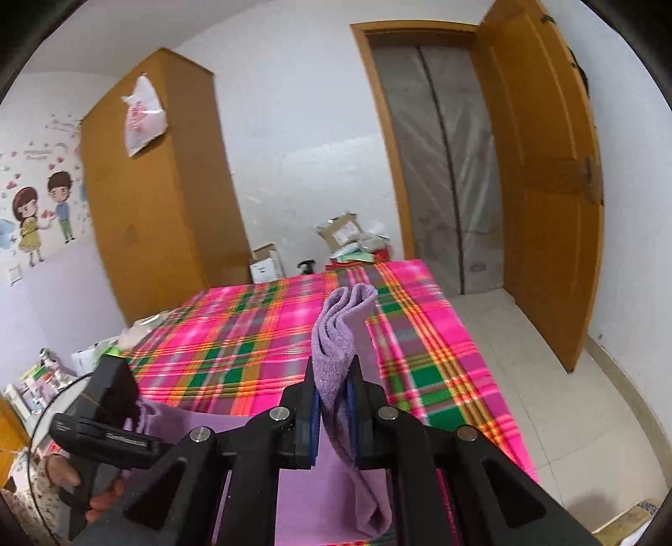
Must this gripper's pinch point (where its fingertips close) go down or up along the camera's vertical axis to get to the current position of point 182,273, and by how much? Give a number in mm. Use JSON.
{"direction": "up", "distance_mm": 137}

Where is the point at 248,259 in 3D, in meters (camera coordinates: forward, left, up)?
(1.570, 0.541, 0.221)

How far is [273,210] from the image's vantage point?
150.2 cm

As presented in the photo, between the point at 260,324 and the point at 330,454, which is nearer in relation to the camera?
the point at 330,454

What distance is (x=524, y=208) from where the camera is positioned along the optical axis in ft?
3.954

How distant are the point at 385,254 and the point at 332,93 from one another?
101.0cm

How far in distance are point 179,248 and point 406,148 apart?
150.6cm

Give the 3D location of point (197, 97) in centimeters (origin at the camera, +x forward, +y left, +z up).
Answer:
(98.7, 77.3, 112.2)

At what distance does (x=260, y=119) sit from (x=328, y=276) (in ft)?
4.076

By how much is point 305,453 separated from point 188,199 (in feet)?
4.084

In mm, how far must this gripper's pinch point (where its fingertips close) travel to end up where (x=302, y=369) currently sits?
244

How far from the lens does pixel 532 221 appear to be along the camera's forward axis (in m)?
1.147

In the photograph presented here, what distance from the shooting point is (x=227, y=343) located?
475 mm

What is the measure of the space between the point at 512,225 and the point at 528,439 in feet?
4.556

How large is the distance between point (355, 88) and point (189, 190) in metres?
1.073

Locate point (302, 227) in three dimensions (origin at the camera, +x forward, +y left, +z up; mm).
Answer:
(1528, 187, 409)

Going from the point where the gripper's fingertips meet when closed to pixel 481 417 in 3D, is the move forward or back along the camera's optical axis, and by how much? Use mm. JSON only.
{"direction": "forward", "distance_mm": 82}

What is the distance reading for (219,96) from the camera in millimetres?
1190

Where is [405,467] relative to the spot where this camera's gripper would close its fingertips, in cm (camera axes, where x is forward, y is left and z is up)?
(-7.6, -1.7, -0.8)

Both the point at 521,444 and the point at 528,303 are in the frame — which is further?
the point at 528,303

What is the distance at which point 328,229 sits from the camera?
55.09 inches

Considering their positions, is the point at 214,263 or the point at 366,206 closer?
the point at 214,263

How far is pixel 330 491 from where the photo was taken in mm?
176

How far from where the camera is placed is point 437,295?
478 mm

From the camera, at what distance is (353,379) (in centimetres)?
9.7

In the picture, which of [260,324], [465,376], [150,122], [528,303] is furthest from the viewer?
[528,303]

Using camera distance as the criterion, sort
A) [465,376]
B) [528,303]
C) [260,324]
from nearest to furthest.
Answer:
[465,376] → [260,324] → [528,303]
